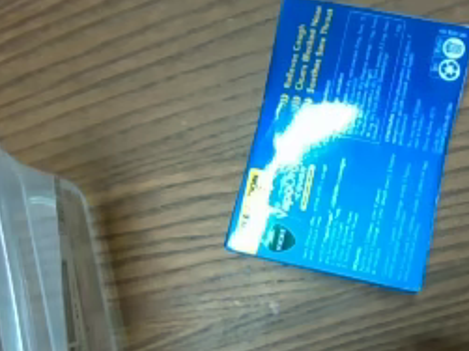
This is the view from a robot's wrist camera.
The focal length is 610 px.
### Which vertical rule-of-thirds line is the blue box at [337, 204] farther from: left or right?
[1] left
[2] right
1

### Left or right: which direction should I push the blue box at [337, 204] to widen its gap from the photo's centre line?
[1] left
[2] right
2

